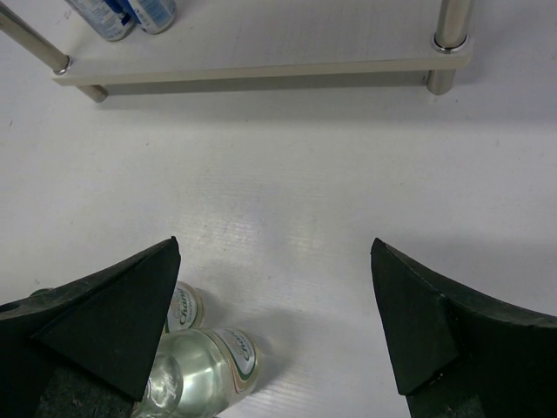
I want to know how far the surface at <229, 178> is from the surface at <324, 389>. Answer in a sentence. The Euclidean distance from the surface at <229, 178> to the surface at <324, 389> measures 9.4 inches.
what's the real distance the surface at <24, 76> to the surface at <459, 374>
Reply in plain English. Straight-line distance, the surface at <24, 76> to the surface at <459, 374>: 28.7 inches.
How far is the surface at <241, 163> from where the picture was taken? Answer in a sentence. From the look of it, the surface at <241, 163> is 15.6 inches from the camera.
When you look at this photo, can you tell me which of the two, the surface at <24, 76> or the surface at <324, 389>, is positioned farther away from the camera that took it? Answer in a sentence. Comparing the surface at <324, 389> and the surface at <24, 76>, the more distant object is the surface at <24, 76>.
